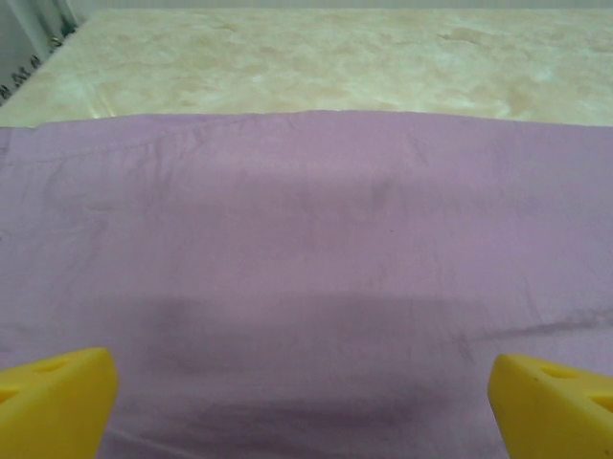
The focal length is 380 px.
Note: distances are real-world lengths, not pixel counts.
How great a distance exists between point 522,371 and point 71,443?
0.098m

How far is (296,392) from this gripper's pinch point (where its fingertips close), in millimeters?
62

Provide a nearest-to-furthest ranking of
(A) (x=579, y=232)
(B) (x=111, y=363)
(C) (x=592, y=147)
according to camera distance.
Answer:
(B) (x=111, y=363) → (A) (x=579, y=232) → (C) (x=592, y=147)

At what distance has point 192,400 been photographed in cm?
14.9

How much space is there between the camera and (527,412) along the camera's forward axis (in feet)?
0.265

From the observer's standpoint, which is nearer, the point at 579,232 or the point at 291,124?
the point at 579,232

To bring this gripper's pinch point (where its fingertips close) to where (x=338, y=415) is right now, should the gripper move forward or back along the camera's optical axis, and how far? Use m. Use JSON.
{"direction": "forward", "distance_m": 0.049}

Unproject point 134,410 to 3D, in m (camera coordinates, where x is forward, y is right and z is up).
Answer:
(0.147, -0.065, -0.070)

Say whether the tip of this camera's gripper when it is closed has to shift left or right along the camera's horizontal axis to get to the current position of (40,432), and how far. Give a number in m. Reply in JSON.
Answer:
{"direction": "left", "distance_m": 0.050}

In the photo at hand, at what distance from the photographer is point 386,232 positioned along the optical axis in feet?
0.643

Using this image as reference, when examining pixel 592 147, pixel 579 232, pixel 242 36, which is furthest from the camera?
pixel 242 36

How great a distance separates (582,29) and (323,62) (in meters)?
0.231

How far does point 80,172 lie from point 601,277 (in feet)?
0.955

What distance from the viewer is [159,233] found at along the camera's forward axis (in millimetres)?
202

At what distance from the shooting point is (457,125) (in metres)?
0.249

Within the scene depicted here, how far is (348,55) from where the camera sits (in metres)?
0.311

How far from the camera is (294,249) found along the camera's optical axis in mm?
192

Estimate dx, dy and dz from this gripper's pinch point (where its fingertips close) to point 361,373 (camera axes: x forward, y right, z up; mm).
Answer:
(59, 24, -23)

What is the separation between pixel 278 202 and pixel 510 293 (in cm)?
12.5

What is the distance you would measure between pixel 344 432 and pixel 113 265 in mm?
135

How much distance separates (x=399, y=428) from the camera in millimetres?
139

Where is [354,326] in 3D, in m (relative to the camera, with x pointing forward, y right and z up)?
(0.165, 0.024, -0.041)

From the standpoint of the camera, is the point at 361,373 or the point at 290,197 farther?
the point at 290,197

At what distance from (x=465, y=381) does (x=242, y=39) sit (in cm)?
32.2

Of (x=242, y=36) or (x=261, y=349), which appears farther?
(x=242, y=36)

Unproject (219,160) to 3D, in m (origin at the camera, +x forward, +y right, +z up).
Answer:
(0.237, -0.050, 0.046)

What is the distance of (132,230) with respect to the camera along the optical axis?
204 mm
